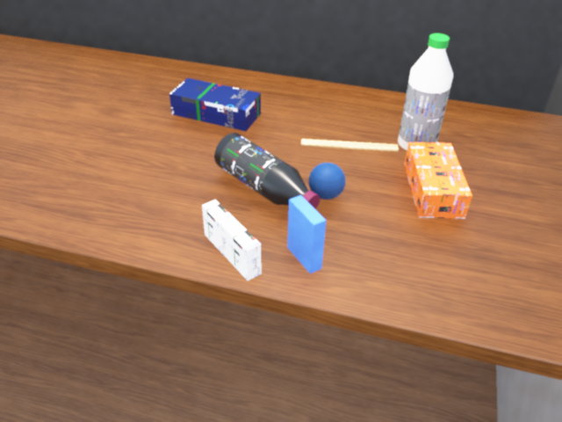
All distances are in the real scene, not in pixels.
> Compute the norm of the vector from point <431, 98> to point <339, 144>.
17.4 cm
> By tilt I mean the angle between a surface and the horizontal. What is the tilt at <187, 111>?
90°
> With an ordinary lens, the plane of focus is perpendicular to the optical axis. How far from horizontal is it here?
50°
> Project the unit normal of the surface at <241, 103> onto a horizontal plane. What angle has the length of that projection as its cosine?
90°
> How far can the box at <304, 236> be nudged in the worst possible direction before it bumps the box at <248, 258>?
5.6 cm
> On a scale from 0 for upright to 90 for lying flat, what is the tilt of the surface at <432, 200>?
0°
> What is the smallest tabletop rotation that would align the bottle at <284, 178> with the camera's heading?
45°
